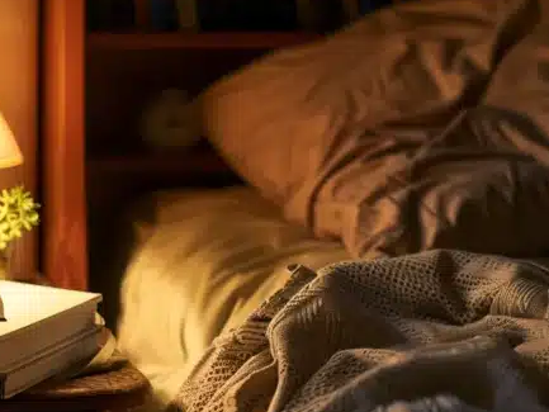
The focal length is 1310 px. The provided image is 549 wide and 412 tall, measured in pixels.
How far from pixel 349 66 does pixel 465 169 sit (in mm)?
248

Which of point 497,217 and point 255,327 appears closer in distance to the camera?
point 255,327

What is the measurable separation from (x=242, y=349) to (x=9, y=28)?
0.75 meters

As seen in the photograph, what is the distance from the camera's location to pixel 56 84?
63.5 inches

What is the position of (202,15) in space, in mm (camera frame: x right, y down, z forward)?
(-99, -260, 1784)

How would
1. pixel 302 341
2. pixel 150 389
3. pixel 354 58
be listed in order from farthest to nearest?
pixel 354 58 > pixel 150 389 > pixel 302 341

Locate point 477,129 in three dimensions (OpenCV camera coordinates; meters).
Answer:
(0.23, -0.09, 1.49)

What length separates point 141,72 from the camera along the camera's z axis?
6.15 ft

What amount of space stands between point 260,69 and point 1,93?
0.33 m

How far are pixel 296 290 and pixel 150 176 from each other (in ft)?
2.53

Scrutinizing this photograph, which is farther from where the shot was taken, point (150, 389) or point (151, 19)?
point (151, 19)

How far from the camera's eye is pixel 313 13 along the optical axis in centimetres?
184

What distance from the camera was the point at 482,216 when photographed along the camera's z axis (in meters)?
1.35

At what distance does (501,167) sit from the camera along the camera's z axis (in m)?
1.41

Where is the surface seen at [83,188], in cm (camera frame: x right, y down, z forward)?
(-24, -2, 161)

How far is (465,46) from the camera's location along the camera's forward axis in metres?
1.61

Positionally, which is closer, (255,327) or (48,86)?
(255,327)

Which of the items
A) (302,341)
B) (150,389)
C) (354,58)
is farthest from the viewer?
(354,58)

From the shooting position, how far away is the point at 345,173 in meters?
1.44

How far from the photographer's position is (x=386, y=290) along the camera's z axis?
111cm

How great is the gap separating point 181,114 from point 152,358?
16.3 inches

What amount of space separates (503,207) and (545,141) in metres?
0.14

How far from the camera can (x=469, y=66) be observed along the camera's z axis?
1.57 metres
